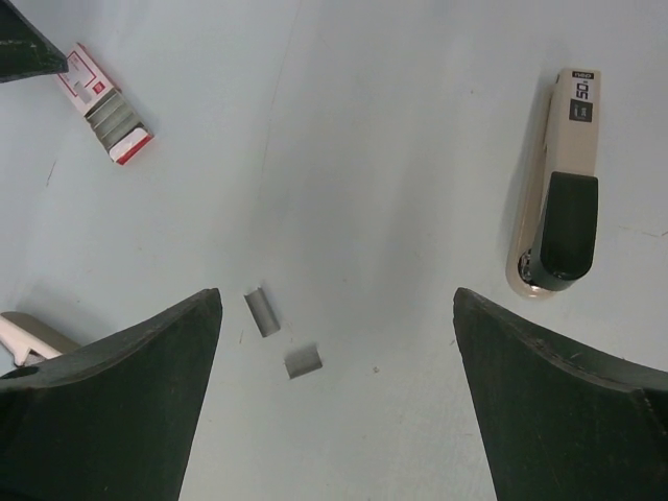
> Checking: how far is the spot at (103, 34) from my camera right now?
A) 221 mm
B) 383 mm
B)
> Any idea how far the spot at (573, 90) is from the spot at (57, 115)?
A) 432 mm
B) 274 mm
A)
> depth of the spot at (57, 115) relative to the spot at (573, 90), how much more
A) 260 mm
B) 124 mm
B)
